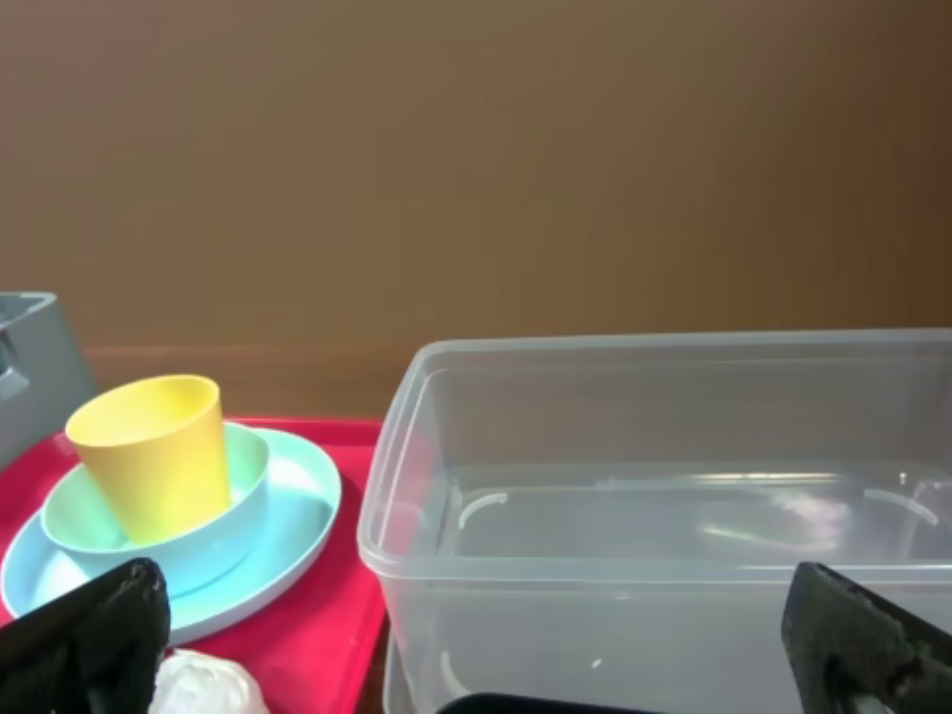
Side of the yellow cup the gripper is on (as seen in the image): right
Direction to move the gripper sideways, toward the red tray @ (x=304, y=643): left.
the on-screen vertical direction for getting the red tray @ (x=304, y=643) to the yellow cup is up
